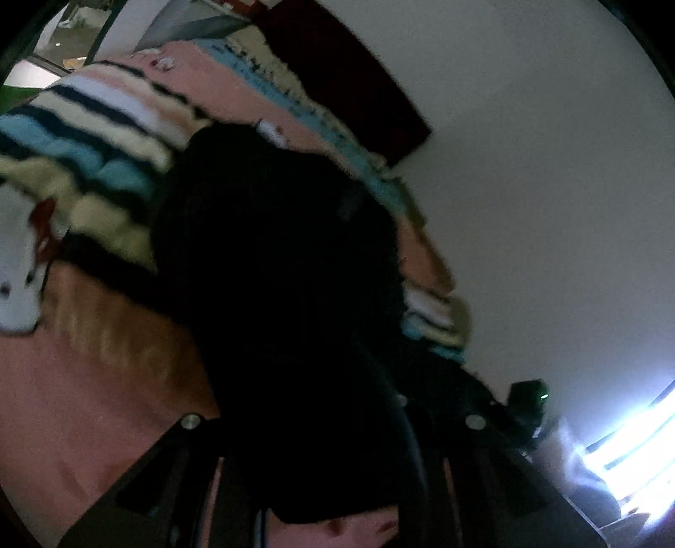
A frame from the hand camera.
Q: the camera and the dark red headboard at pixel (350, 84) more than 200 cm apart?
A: no
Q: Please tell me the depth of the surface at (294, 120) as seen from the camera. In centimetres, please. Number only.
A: 92.4
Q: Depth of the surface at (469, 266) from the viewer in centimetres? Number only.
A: 117.3
